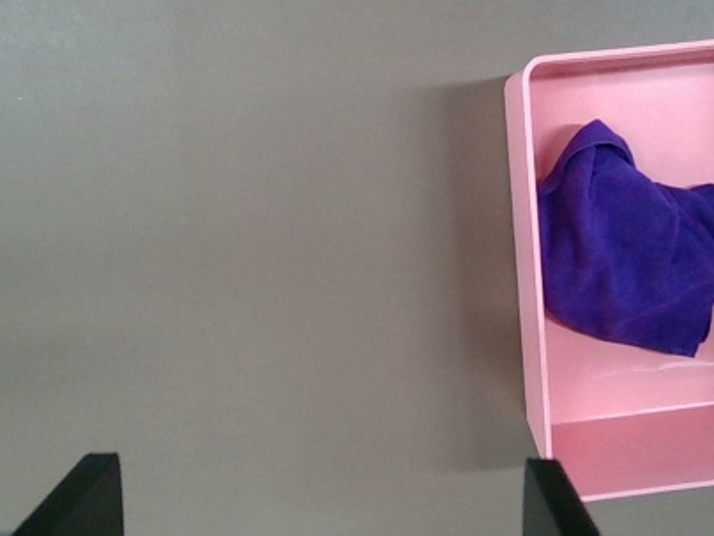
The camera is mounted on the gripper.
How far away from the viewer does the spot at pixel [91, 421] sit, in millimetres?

~602 millimetres

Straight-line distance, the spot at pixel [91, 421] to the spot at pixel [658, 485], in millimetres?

~463 millimetres

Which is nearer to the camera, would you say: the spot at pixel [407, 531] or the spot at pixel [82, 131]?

the spot at pixel [82, 131]

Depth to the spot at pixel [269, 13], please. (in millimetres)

~520 millimetres

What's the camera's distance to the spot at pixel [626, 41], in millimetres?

~526 millimetres

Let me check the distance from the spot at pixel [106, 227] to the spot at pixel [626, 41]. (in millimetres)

~444 millimetres

